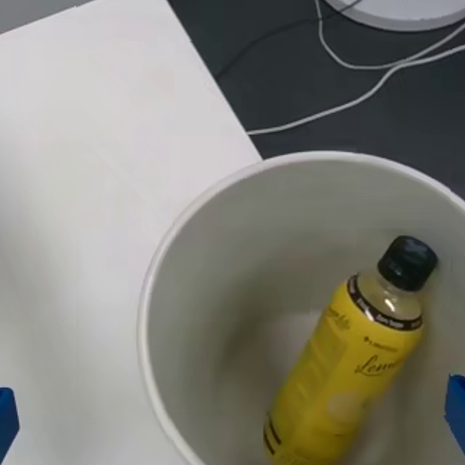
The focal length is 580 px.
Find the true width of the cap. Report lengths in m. I'd put it at 0.028 m.
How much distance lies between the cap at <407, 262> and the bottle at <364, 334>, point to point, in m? approx 0.051 m
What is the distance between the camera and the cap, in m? Around 0.351 m.
